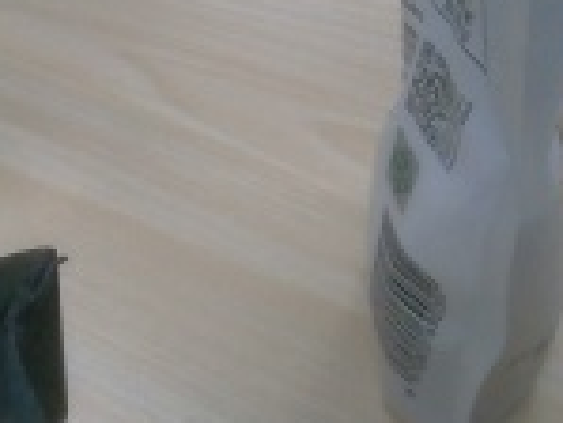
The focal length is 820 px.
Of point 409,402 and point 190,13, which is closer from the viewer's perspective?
point 409,402

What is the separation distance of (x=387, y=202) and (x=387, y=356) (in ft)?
0.12

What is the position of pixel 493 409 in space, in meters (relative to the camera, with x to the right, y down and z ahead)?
(0.044, 0.042, 0.173)

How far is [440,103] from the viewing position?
0.466 ft

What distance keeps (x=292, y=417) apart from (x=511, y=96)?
10.0 centimetres

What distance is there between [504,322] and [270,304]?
82 mm

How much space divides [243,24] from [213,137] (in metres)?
0.07

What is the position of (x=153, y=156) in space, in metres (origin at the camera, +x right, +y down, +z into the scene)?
(-0.041, -0.017, 0.264)

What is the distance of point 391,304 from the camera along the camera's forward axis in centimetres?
17.0

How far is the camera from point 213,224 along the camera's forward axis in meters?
0.24

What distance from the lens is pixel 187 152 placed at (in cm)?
26.4

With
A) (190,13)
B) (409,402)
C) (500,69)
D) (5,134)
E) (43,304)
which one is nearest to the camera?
(43,304)

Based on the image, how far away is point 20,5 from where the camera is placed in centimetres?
34.2

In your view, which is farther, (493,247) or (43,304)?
(493,247)

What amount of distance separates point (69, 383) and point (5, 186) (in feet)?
0.27

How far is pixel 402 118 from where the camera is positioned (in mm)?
158

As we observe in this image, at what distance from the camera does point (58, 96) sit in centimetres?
29.2

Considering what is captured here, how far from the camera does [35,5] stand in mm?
341

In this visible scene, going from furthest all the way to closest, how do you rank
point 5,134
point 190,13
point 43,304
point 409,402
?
point 190,13 → point 5,134 → point 409,402 → point 43,304

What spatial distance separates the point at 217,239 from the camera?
235 millimetres

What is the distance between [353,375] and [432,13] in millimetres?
97

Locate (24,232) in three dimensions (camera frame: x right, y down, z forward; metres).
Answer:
(-0.076, 0.006, 0.241)

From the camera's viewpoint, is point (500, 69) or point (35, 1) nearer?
point (500, 69)
